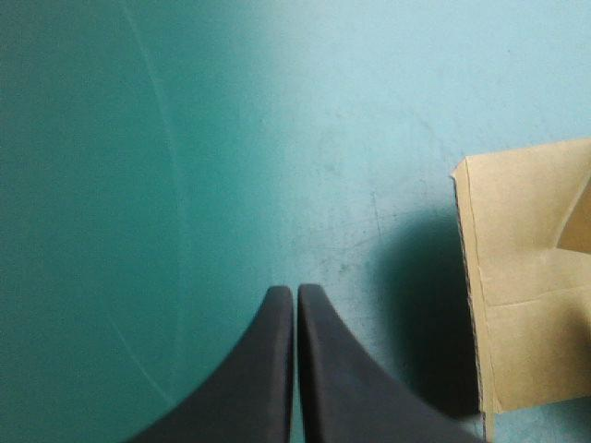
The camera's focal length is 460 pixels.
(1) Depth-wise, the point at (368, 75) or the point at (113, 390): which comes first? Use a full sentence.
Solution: Of the point at (368, 75) and the point at (113, 390), nearest the camera position is the point at (113, 390).
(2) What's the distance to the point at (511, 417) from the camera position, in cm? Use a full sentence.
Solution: From the viewpoint of this photo, the point at (511, 417) is 32.1 cm away.
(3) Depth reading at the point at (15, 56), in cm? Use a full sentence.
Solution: From where the picture was taken, the point at (15, 56) is about 40.0 cm away.
